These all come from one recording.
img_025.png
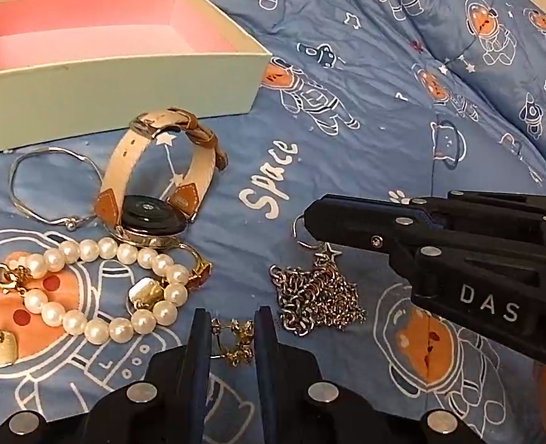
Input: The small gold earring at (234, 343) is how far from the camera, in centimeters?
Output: 15.3
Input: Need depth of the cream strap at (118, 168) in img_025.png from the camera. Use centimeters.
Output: 15.2
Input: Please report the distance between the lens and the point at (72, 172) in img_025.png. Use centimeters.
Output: 18.0
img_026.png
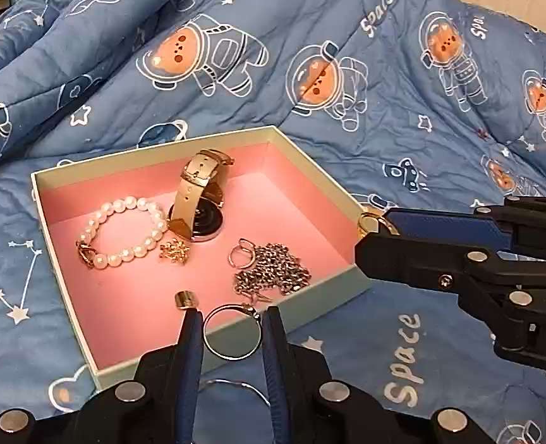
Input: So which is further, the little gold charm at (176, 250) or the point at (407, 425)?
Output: little gold charm at (176, 250)
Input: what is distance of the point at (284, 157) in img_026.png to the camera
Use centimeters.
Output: 32.3
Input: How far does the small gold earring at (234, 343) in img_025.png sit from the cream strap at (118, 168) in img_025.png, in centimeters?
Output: 8.8
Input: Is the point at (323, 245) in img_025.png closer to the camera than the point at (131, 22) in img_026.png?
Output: yes
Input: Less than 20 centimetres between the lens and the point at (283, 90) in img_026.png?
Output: no
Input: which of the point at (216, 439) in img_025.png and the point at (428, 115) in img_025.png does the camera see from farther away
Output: point at (428, 115) in img_025.png
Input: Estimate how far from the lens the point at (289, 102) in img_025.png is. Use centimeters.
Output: 29.9
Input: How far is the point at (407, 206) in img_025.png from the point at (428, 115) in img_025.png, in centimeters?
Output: 26.4
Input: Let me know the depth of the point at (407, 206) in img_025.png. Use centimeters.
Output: 15.8
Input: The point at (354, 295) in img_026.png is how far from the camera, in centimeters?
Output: 26.2
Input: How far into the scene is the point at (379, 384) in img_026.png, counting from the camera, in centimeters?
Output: 22.2
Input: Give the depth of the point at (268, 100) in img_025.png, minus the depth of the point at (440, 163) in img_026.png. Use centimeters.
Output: -15.0
